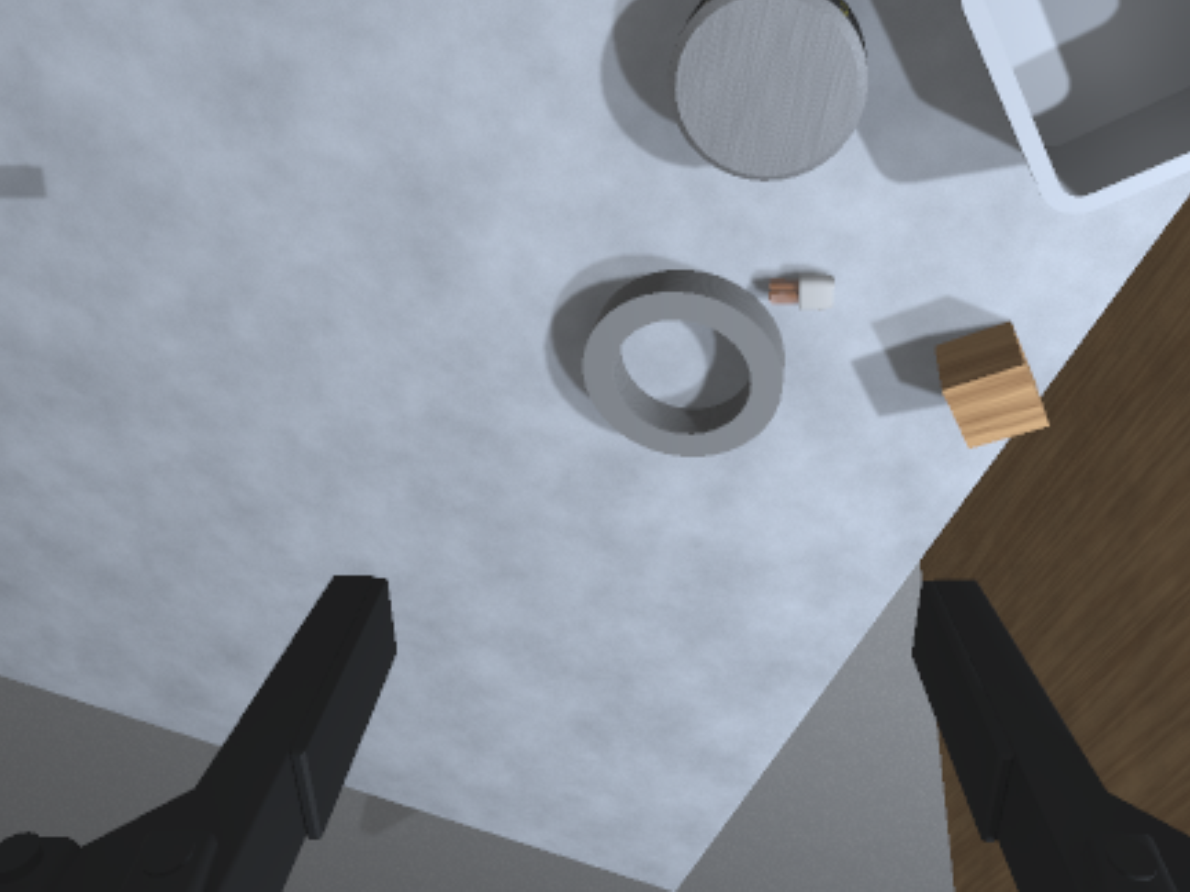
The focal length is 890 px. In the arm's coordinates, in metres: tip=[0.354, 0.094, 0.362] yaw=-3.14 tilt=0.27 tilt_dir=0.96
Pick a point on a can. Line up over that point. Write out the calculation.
Can: pixel (769, 75)
Spot straight below the gripper: (768, 69)
Gap right in the picture: about 0.001 m
Gap up in the picture: about -0.002 m
Picture right, in the arm's axes = (cos(yaw), sin(yaw)) = (cos(-3.14), sin(-3.14)) = (-1.000, -0.002)
Picture up, in the arm's axes = (-sin(yaw), cos(yaw)) = (0.002, -1.000)
Move = gap right * picture right + gap up * picture up = 0.001 * (-1.000, -0.002) + (-0.002) * (0.002, -1.000) = (-0.001, 0.002) m
New position = tip + move = (0.354, 0.094) + (-0.001, 0.002) = (0.353, 0.096) m
Length of the move = sqrt((-0.001)^2 + 0.002^2) = 0.002 m
Already lined up (within 0.02 m)? 0.002 < 0.02, so yes
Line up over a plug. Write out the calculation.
Plug: pixel (802, 290)
Spot straight below the gripper: (768, 69)
Gap right in the picture: about 0.025 m
Gap up in the picture: about -0.116 m
Picture right, in the arm's axes = (cos(yaw), sin(yaw)) = (cos(-3.14), sin(-3.14)) = (-1.000, -0.002)
Picture up, in the arm's axes = (-sin(yaw), cos(yaw)) = (0.002, -1.000)
Move = gap right * picture right + gap up * picture up = 0.025 * (-1.000, -0.002) + (-0.116) * (0.002, -1.000) = (-0.025, 0.116) m
New position = tip + move = (0.354, 0.094) + (-0.025, 0.116) = (0.329, 0.210) m
Length of the move = sqrt((-0.025)^2 + 0.116^2) = 0.119 m
Already lined up (within 0.02 m)? 0.119 >= 0.02, so no
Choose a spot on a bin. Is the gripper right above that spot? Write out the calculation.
Bin: pixel (1122, 17)
Spot straight below the gripper: (768, 69)
Gap right in the picture: about 0.143 m
Gap up in the picture: about 0.020 m
Picture right, in the arm's axes = (cos(yaw), sin(yaw)) = (cos(-3.14), sin(-3.14)) = (-1.000, -0.002)
Picture up, in the arm's axes = (-sin(yaw), cos(yaw)) = (0.002, -1.000)
Move = gap right * picture right + gap up * picture up = 0.143 * (-1.000, -0.002) + 0.020 * (0.002, -1.000) = (-0.143, -0.020) m
New position = tip + move = (0.354, 0.094) + (-0.143, -0.020) = (0.211, 0.074) m
Length of the move = sqrt((-0.143)^2 + (-0.020)^2) = 0.144 m
Lined up (within 0.02 m)? 0.144 >= 0.02, so no
